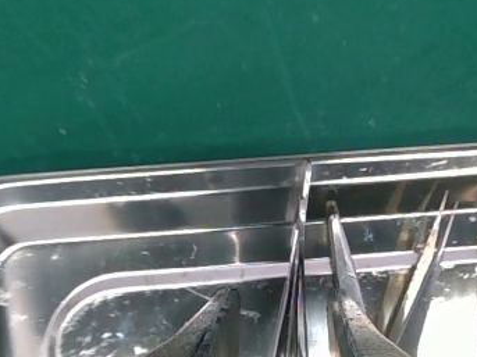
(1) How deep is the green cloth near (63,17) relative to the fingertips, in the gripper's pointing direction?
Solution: 7.3 centimetres
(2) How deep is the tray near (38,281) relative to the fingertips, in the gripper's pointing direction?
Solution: 1.8 centimetres
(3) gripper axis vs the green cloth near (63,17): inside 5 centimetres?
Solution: no
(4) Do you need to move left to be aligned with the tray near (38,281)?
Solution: yes
